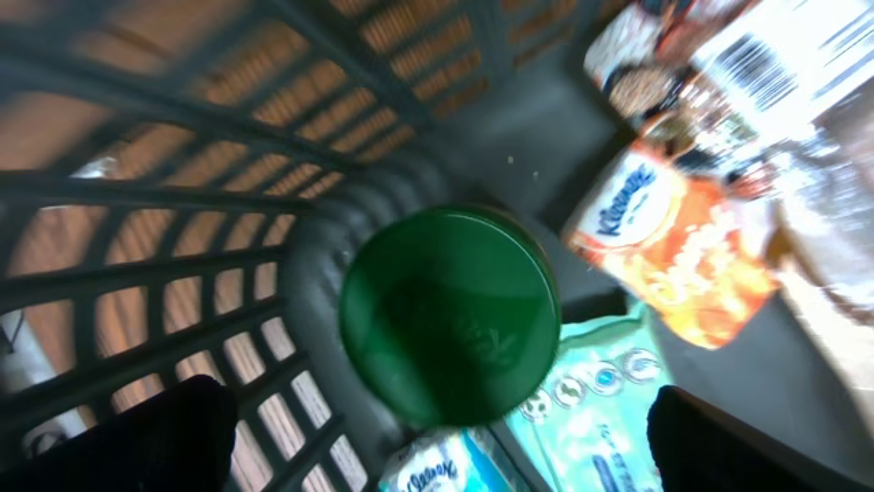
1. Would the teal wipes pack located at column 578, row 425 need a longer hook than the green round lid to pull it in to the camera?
Yes.
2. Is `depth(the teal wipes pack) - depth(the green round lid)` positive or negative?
Positive.
